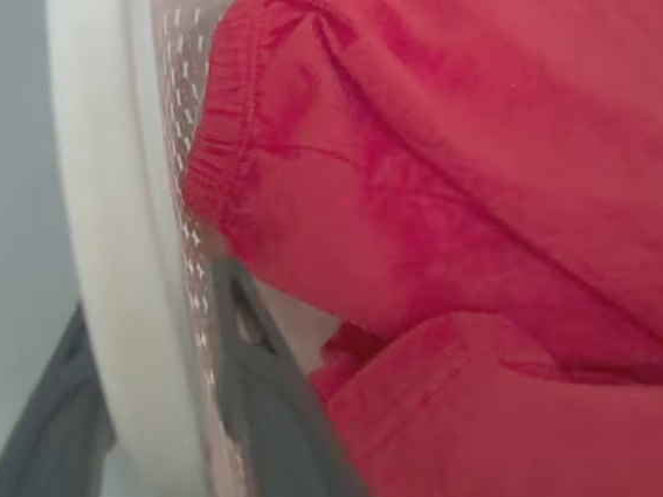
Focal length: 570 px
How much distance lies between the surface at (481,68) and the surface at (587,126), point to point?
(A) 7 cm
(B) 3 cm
(B)
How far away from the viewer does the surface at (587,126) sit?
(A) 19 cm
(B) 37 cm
(A)
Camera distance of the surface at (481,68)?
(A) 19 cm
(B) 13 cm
(A)
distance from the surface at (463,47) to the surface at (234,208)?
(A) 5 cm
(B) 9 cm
(B)
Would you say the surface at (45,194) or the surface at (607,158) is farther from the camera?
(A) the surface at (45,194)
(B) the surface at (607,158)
(A)
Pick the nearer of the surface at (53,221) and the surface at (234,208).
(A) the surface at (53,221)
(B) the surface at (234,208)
(B)
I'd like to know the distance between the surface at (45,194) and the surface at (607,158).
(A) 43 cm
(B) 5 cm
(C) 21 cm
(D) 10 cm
(C)
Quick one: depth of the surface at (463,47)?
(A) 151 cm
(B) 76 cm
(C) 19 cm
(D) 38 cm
(C)
